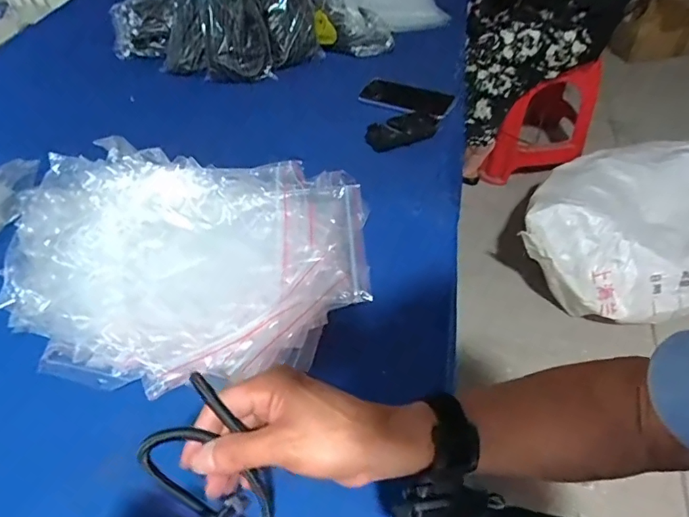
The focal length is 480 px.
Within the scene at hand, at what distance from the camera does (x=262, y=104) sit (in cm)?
106.4

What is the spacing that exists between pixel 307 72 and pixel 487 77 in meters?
0.839

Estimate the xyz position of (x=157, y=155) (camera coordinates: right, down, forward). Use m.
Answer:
(-0.263, -0.145, 0.676)

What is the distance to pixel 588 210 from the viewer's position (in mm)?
1443

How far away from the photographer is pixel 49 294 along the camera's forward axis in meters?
0.516

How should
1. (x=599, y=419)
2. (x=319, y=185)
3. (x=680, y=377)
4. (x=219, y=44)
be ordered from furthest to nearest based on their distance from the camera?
(x=219, y=44)
(x=319, y=185)
(x=599, y=419)
(x=680, y=377)

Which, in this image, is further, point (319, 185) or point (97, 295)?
point (319, 185)

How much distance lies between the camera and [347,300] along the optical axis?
525mm

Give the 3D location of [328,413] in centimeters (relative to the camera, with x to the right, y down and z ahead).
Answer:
(-1.0, 10.0, 31.2)

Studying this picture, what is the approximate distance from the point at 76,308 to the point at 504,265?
1.377m

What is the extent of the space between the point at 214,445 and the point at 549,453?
0.794 feet

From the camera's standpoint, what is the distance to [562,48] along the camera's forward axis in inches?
63.06

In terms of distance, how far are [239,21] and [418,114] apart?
0.389 metres

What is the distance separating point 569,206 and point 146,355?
1.316 m

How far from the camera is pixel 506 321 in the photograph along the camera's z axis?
1.401 m

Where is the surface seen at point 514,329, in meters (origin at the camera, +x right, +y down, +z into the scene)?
(0.490, 0.203, 1.389)

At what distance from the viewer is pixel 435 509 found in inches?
13.15

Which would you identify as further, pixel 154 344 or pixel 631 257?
pixel 631 257

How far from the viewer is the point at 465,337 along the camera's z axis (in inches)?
54.22

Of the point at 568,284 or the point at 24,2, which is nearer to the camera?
the point at 568,284

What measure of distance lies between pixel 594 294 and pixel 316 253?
1081 mm

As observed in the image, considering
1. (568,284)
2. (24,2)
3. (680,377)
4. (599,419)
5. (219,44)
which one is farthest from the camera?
(24,2)

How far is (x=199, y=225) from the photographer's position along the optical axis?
57.1 centimetres
